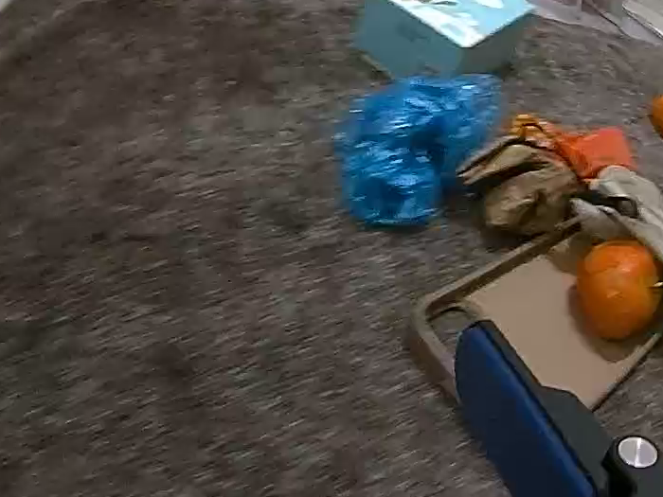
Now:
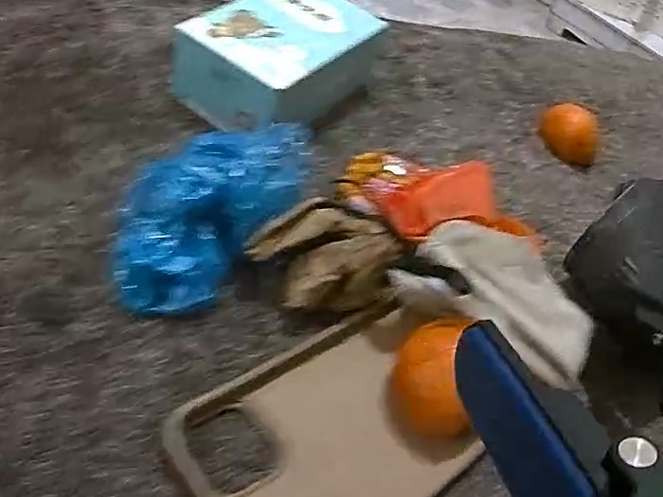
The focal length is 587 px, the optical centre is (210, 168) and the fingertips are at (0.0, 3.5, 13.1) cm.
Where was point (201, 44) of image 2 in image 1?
[393, 4]
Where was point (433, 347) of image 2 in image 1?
[612, 258]
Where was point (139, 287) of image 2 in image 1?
[369, 199]
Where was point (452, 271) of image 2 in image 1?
[623, 200]
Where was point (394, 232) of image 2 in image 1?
[572, 168]
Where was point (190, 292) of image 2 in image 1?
[416, 205]
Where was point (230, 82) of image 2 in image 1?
[416, 39]
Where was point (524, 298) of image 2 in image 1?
out of view
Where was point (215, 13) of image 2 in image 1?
out of view
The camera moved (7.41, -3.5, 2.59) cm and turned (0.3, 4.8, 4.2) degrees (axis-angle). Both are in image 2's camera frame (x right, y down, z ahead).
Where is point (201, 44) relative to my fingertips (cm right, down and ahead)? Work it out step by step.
Same point in image 1: (393, 4)
Lens distortion: too large to triangulate
Estimated depth ≈ 29.6 cm
Right of the camera = (x − centre x) × depth / focal length = (201 − 210) × 29.6 / 587 = -0.5 cm
Down from the camera = (y − centre y) × depth / focal length = (44 − 168) × 29.6 / 587 = -6.3 cm
Offset = (right, down, depth) − fingertips = (-0.5, -6.3, 29.6) − (0.0, 3.5, 13.1) = (-0.5, -9.8, 16.5) cm
Is that point where the fingertips would close? no
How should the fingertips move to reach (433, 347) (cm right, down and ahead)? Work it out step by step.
Same point in image 1: (612, 258)
Lens distortion: too large to triangulate
Estimated depth ≈ 18.6 cm
Right of the camera ≈ 7.7 cm
Down from the camera ≈ 6.2 cm
Offset = (right, down, depth) − fingertips = (7.7, 6.2, 18.6) − (0.0, 3.5, 13.1) = (7.7, 2.7, 5.5) cm
Is that point where the fingertips would close? no
